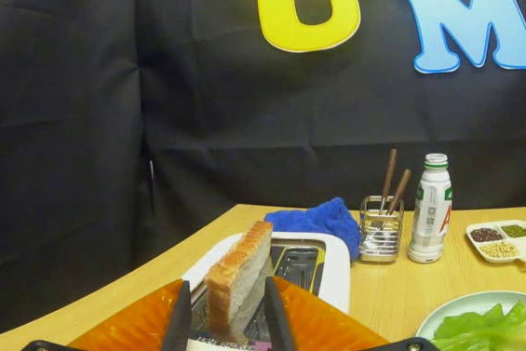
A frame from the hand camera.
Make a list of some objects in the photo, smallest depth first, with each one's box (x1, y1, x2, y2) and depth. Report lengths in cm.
1. white bottle: [408, 154, 452, 263], 37.8 cm
2. metal wire utensil holder: [358, 196, 404, 262], 44.9 cm
3. blue cloth: [264, 197, 359, 261], 51.1 cm

